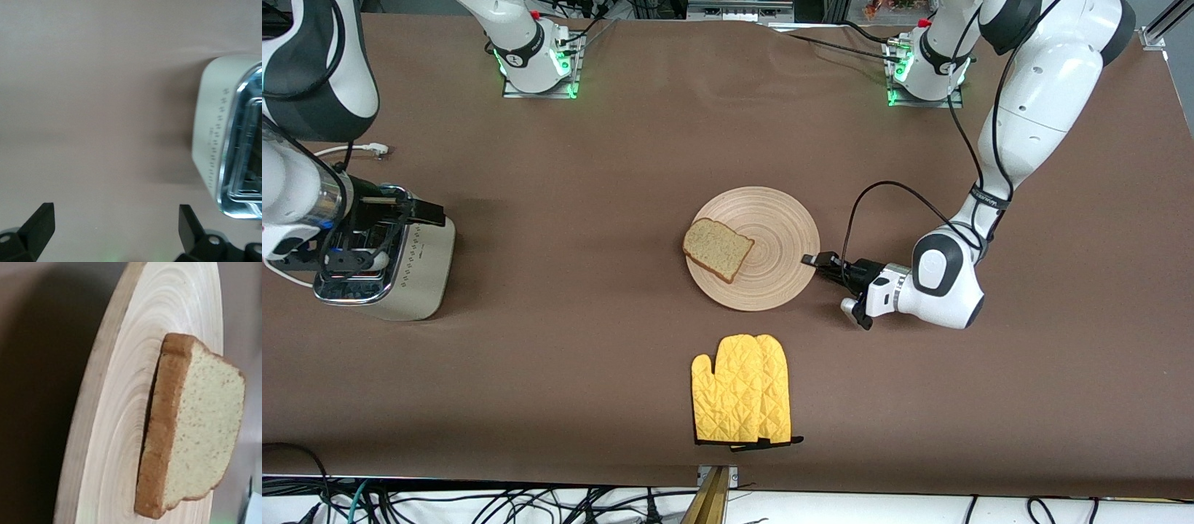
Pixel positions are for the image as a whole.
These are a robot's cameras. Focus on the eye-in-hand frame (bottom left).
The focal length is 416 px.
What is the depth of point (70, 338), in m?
0.210
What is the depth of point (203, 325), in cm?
28.4
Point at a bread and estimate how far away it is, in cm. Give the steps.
Location: (196, 433)
Edge pixels: (175, 507), (208, 348)
Apparent size = √((208 - 175)² + (507 - 348)²) = 162 px
Physical size ≈ 10.6 cm
Distance from the camera = focal length × physical size / apparent size = 416 × 10.6 / 162 = 27.2 cm
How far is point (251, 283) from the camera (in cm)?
64.2
